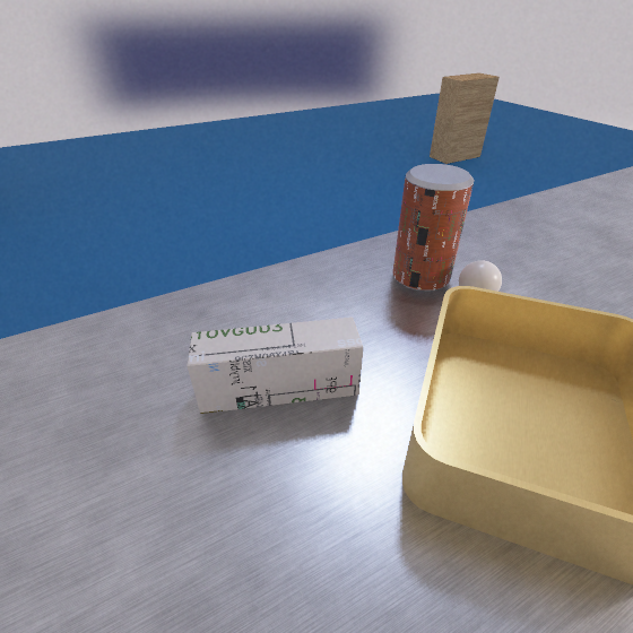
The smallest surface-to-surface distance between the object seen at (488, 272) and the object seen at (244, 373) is 16 centimetres.
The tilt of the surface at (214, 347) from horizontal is 0 degrees.
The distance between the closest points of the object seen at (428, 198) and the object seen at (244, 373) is 14 centimetres.
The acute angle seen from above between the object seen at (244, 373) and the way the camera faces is 82 degrees.
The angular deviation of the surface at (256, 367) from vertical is 0 degrees.
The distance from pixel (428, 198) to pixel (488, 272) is 10 centimetres.
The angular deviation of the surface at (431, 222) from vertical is 0 degrees.
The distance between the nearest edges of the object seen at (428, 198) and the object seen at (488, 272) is 1 centimetre.
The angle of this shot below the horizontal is 38 degrees.
